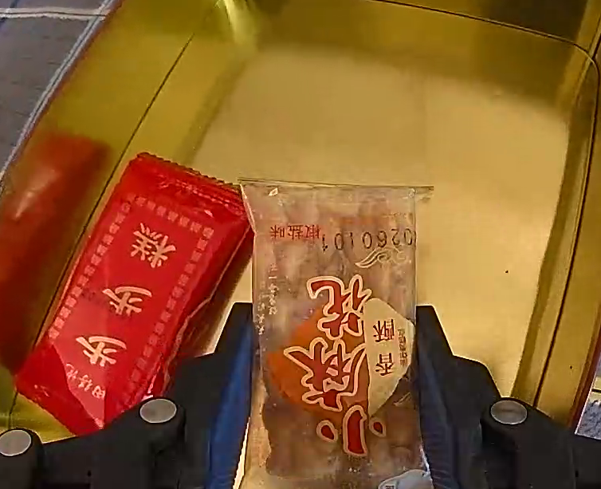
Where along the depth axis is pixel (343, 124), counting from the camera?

roughly 17.8 centimeters

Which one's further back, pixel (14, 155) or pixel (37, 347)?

pixel (14, 155)

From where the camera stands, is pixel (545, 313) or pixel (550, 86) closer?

pixel (545, 313)

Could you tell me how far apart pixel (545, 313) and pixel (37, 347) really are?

roughly 17.1 centimeters

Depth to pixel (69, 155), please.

roughly 16.6 centimeters

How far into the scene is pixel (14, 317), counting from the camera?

roughly 15.9 centimeters

